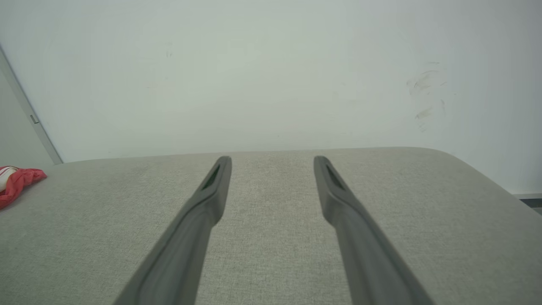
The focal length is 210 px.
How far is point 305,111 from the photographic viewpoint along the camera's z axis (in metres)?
0.649

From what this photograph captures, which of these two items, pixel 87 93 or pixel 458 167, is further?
pixel 87 93

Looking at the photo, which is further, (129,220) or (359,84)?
(359,84)

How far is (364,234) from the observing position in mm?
66

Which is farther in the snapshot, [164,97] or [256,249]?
[164,97]

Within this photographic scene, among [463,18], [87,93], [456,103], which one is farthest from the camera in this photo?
[87,93]

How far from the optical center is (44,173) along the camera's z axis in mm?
486

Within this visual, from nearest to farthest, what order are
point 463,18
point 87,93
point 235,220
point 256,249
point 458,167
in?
1. point 256,249
2. point 235,220
3. point 458,167
4. point 463,18
5. point 87,93

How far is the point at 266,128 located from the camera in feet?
2.254

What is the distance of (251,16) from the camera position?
1.833 feet

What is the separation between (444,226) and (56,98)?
1180mm

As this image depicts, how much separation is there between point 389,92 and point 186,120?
65.1 cm

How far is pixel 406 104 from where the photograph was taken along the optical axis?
0.602 m

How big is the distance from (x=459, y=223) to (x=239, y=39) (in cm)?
62.5

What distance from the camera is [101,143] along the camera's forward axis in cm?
80.0

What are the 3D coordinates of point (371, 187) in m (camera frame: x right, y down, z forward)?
(0.165, 0.062, 0.335)

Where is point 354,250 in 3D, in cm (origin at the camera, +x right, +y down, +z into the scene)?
(2.7, 3.2, 6.4)

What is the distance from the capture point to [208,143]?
29.02 inches

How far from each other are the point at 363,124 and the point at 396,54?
209 mm

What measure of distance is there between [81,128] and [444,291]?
110.9cm

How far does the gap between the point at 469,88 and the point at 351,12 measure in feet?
1.320

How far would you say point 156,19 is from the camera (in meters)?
0.590

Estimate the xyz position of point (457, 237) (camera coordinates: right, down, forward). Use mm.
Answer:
(228, 107, 240)
